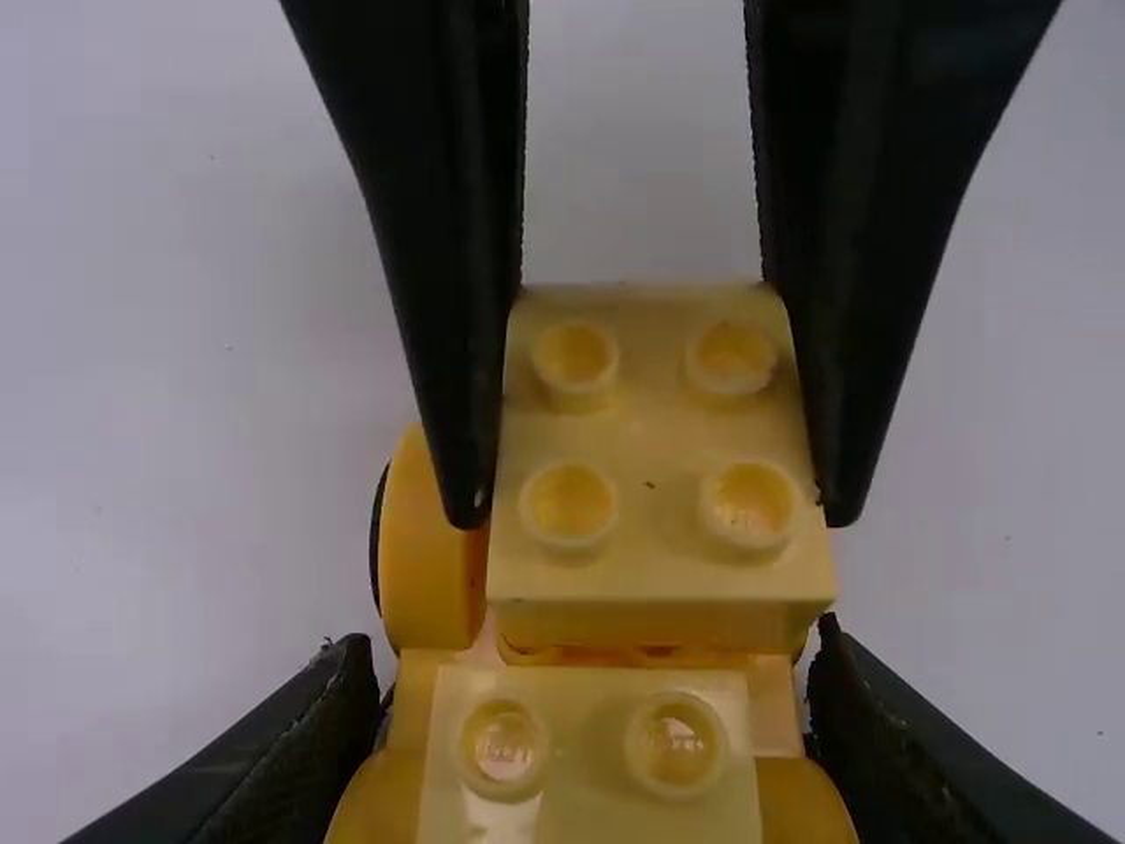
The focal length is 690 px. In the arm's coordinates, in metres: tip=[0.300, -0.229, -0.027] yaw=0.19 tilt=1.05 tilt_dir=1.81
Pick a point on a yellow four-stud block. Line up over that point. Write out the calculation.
Yellow four-stud block: at (656, 458)
Going straight down, the gripper lands at: (581, 677)
Offset right in the picture ~ 0.011 m
Offset up in the picture ~ 0.012 m
Picture right, in the arm's axes = (cos(yaw), sin(yaw)) = (cos(0.19), sin(0.19)) = (0.982, 0.189)
Picture up, in the arm's axes = (-sin(yaw), cos(yaw)) = (-0.189, 0.982)
Move = offset right * picture right + offset up * picture up = 0.011 * (0.982, 0.189) + 0.012 * (-0.189, 0.982) = (0.009, 0.014) m
New position = tip + move = (0.300, -0.229) + (0.009, 0.014) = (0.309, -0.215) m
Length of the move = sqrt(0.009**2 + 0.014**2) = 0.017 m
Lined up before moving (within 0.02 m)? 0.017 < 0.02, so yes
